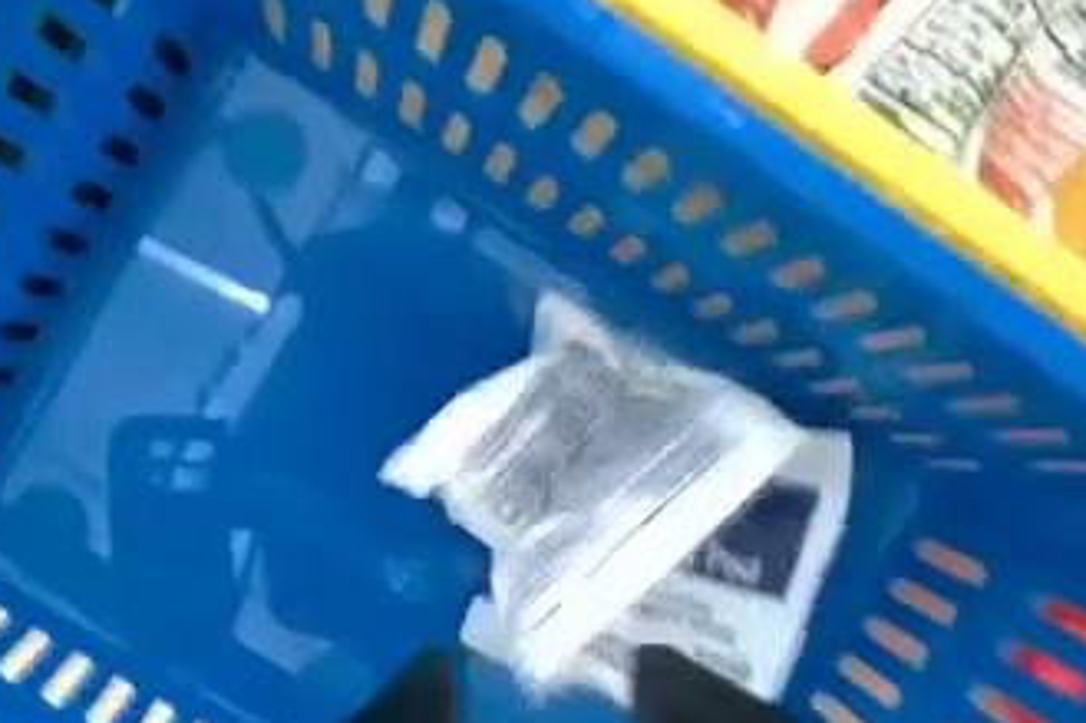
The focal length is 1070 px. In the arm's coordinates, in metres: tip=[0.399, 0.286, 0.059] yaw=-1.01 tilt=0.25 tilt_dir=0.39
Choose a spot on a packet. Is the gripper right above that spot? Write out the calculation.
Packet: pixel (628, 503)
Spot straight below the gripper: (496, 599)
Gap right in the picture ~ 0.018 m
Gap up in the picture ~ 0.015 m
Picture right, in the arm's axes = (cos(yaw), sin(yaw)) = (cos(-1.01), sin(-1.01)) = (0.532, -0.847)
Picture up, in the arm's axes = (-sin(yaw), cos(yaw)) = (0.847, 0.532)
Move = gap right * picture right + gap up * picture up = 0.018 * (0.532, -0.847) + 0.015 * (0.847, 0.532) = (0.022, -0.007) m
Target = tip + move = (0.399, 0.286) + (0.022, -0.007) = (0.421, 0.279) m
Length of the move = sqrt(0.022**2 + (-0.007)**2) = 0.023 m
Lined up (within 0.02 m)? 0.023 >= 0.02, so no
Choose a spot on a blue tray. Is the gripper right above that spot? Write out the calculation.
Blue tray: pixel (1, 457)
Spot straight below the gripper: (496, 599)
Gap right in the picture ~ -0.071 m
Gap up in the picture ~ 0.021 m
Picture right, in the arm's axes = (cos(yaw), sin(yaw)) = (cos(-1.01), sin(-1.01)) = (0.532, -0.847)
Picture up, in the arm's axes = (-sin(yaw), cos(yaw)) = (0.847, 0.532)
Move = gap right * picture right + gap up * picture up = -0.071 * (0.532, -0.847) + 0.021 * (0.847, 0.532) = (-0.020, 0.071) m
Target = tip + move = (0.399, 0.286) + (-0.020, 0.071) = (0.379, 0.357) m
Length of the move = sqrt((-0.020)**2 + 0.071**2) = 0.074 m
Lined up (within 0.02 m)? 0.074 >= 0.02, so no
